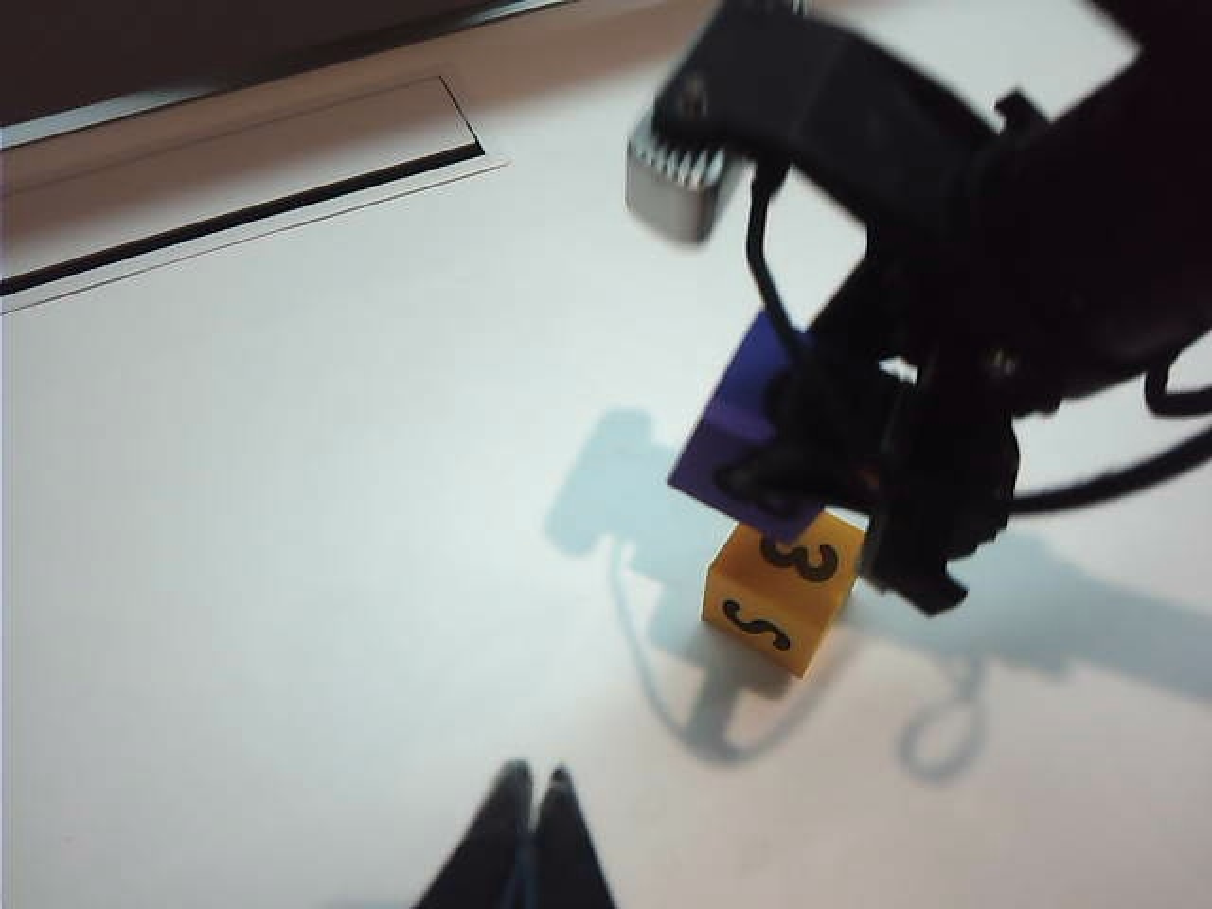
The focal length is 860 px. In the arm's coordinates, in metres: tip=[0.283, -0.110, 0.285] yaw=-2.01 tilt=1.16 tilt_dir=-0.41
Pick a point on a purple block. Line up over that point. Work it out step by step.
Purple block: at (730, 445)
Going straight down, the gripper lands: below the picture
Error right in the picture ≈ 0.035 m
Error up in the picture ≈ 0.144 m
Picture right, in the arm's axes = (cos(yaw), sin(yaw)) = (cos(-2.01), sin(-2.01)) = (-0.425, -0.905)
Picture up, in the arm's axes = (-sin(yaw), cos(yaw)) = (0.905, -0.425)
Move = error right × picture right + error up × picture up = 0.035 × (-0.425, -0.905) + 0.144 × (0.905, -0.425) = (0.115, -0.093) m
Goal = tip + move = (0.283, -0.110) + (0.115, -0.093) = (0.398, -0.203) m
Length of the move = √(0.115² + (-0.093)²) = 0.148 m
Already lined up (within 0.02 m)? 0.148 ≥ 0.02, so no
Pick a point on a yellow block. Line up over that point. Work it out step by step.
Yellow block: at (781, 597)
Going straight down, the gripper lands: below the picture
Error right in the picture ≈ 0.059 m
Error up in the picture ≈ 0.134 m
Picture right, in the arm's axes = (cos(yaw), sin(yaw)) = (cos(-2.01), sin(-2.01)) = (-0.425, -0.905)
Picture up, in the arm's axes = (-sin(yaw), cos(yaw)) = (0.905, -0.425)
Move = error right × picture right + error up × picture up = 0.059 × (-0.425, -0.905) + 0.134 × (0.905, -0.425) = (0.096, -0.110) m
Goal = tip + move = (0.283, -0.110) + (0.096, -0.110) = (0.379, -0.220) m
Length of the move = √(0.096² + (-0.110)²) = 0.146 m
Already lined up (within 0.02 m)? 0.146 ≥ 0.02, so no
